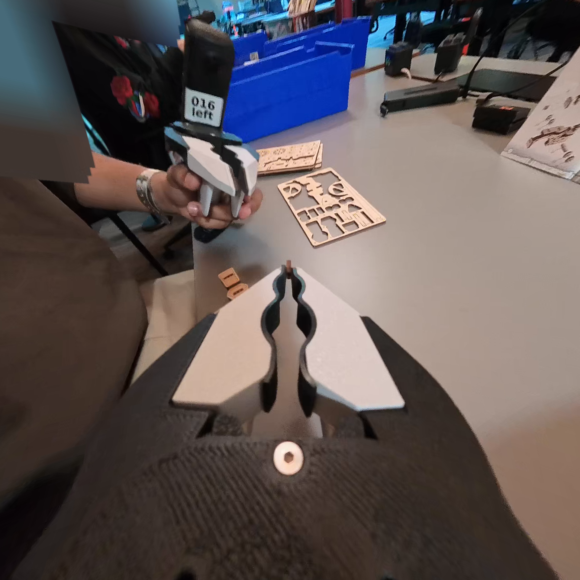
Now find how far pixel 312,142 is from the punched-out sheet seen at 331,205. Measure in centimeters. Leave out the unit.
20.0
is the camera less than 4.8 cm away from pixel 374,351
True or false?
False
Check whether the distance from the camera to pixel 575,434 exceeds 30 cm. True or false?
False
I want to know how far the punched-out sheet seen at 331,205 is from the camera. Measure in centimeters. Leave out the unit.
31.9
